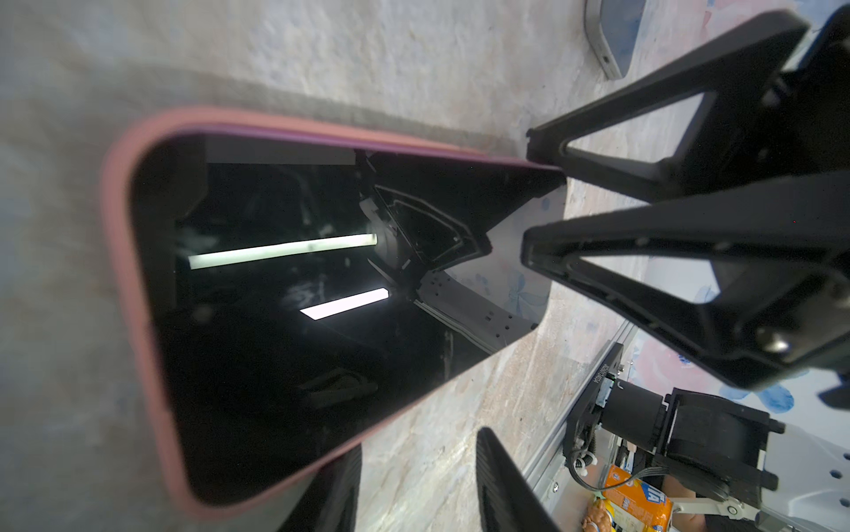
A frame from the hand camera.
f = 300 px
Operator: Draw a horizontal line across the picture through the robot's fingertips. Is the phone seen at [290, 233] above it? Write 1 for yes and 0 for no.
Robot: 1
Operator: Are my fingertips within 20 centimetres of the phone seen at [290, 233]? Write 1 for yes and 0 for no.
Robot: 1
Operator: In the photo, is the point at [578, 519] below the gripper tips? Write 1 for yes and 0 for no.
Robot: 1
